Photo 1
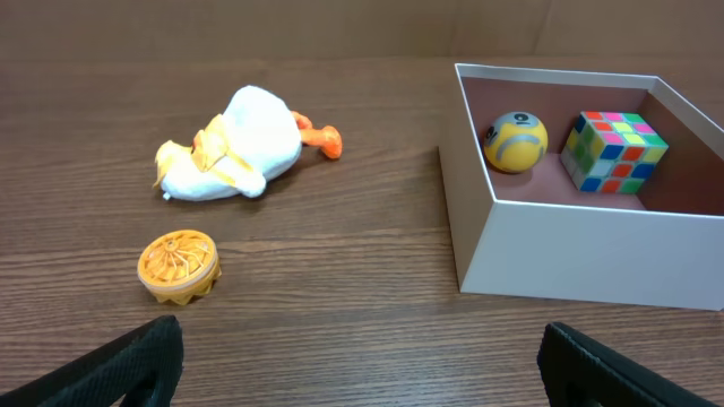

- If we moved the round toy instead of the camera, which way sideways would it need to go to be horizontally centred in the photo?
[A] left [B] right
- A
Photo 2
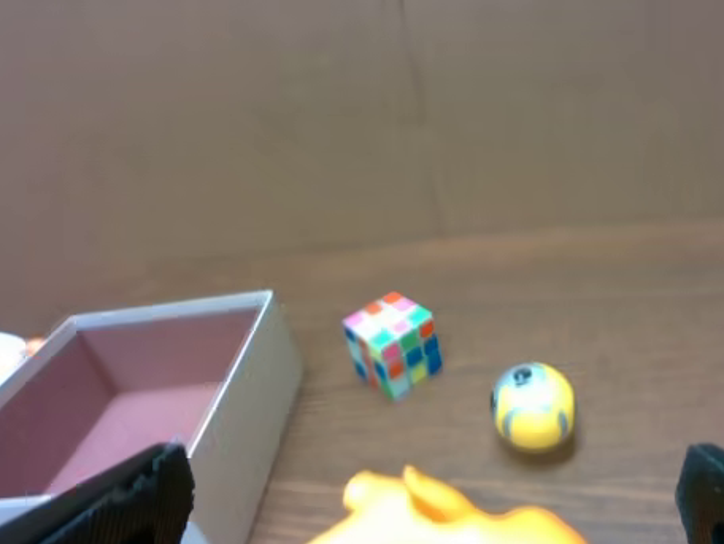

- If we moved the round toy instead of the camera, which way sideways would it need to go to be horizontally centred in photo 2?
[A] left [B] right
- A
